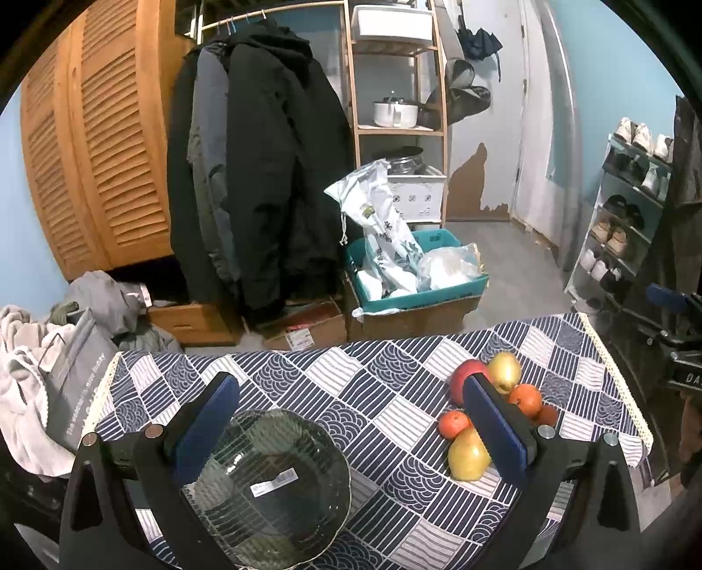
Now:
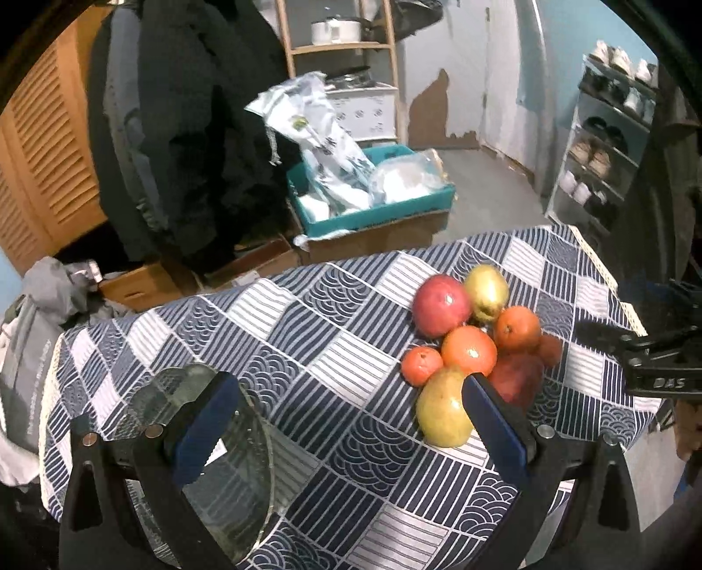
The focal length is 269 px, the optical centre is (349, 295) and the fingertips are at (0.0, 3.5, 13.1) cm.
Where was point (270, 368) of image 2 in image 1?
[342, 419]
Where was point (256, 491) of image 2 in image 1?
[323, 507]
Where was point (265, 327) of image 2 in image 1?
[337, 387]
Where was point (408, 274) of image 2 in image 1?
[448, 355]
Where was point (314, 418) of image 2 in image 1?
[375, 456]
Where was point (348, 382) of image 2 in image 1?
[399, 432]
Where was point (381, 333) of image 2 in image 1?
[425, 399]
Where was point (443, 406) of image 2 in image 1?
[467, 452]
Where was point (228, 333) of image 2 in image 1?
[305, 387]
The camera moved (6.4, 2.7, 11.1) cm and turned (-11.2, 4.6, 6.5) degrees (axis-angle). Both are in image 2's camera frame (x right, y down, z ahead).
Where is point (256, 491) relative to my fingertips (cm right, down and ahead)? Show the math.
Same point in image 1: (323, 507)
Lens distortion: too large to triangulate
Estimated depth: about 20.9 cm
Right of the camera: about -9.4 cm
Down from the camera: about 20.1 cm
From the fingertips = (right, down, depth) - fingertips = (-9.4, 20.1, 20.9) - (0.0, 3.5, 13.1) = (-9.4, 16.6, 7.8) cm
Between the fingers? no
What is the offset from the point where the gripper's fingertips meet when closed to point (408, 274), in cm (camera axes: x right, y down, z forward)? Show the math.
Same point in image 1: (448, 355)
Lens distortion: too large to triangulate
Estimated depth: about 36.5 cm
Right of the camera: about 8.2 cm
Down from the camera: about -2.9 cm
From the fingertips = (right, down, depth) - fingertips = (8.2, -2.9, 36.5) - (0.0, 3.5, 13.1) = (8.2, -6.4, 23.4) cm
Between the fingers? no
